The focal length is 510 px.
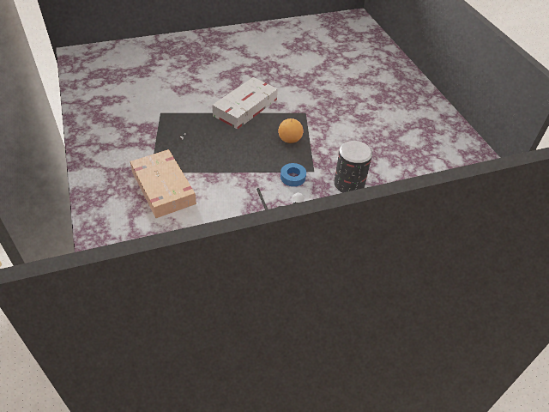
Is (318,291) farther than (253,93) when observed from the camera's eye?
No

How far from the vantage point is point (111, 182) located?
121.1 cm

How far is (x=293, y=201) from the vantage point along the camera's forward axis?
1.164m

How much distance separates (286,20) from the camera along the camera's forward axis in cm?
176.5

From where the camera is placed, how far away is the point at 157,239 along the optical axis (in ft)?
1.873

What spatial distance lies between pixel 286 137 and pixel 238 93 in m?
0.211

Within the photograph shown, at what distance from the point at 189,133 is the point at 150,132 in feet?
0.329

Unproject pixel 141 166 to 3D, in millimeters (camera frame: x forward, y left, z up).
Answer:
(1197, 308, 93)

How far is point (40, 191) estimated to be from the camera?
125.2 centimetres

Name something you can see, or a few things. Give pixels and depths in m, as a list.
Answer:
- can (352,166): 1.140 m
- box (163,183): 1.162 m

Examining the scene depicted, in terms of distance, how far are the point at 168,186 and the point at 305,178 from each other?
324 mm

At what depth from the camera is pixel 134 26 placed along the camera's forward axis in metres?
1.624

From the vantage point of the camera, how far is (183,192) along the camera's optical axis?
1.145m

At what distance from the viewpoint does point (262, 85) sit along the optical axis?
143.1 cm

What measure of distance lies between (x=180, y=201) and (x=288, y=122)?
0.351 meters

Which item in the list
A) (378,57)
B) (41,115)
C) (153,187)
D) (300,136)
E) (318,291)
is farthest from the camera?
(378,57)

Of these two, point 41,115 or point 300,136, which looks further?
point 41,115

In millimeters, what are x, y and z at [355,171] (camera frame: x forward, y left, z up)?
(1150, -181, 78)
